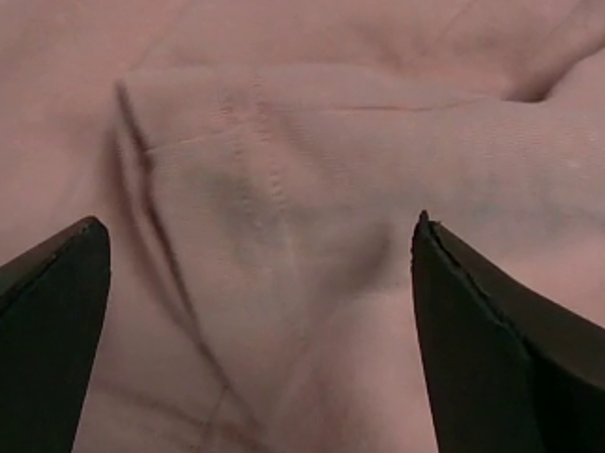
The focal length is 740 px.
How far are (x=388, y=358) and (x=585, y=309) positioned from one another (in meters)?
0.057

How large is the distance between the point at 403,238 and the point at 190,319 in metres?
0.053

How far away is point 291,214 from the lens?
0.155 m

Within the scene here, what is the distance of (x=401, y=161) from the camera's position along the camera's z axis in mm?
153

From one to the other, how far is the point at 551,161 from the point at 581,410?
9.7 centimetres

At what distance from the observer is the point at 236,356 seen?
16.6 cm

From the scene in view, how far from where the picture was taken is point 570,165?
6.16 inches

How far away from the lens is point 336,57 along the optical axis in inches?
7.10

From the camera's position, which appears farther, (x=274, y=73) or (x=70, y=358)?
(x=274, y=73)

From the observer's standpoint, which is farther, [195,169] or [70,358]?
[195,169]

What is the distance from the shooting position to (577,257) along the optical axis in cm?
19.8

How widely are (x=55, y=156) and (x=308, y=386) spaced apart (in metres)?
0.081

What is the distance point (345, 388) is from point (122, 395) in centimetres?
5.3

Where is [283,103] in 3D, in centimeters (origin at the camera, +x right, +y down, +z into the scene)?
(-0.4, -2.5, 14.6)

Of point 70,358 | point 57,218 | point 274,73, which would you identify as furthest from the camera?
point 57,218

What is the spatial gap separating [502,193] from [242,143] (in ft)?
0.187

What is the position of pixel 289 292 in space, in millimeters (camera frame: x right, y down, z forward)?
(-3, 15, 166)

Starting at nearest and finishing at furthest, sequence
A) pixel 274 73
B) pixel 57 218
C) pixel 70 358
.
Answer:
pixel 70 358 < pixel 274 73 < pixel 57 218

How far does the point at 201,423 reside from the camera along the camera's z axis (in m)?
0.179

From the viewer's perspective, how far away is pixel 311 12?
0.585ft

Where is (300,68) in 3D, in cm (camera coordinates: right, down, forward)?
(0.0, -3.3, 15.0)

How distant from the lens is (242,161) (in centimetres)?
14.8

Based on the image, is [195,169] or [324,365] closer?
[195,169]
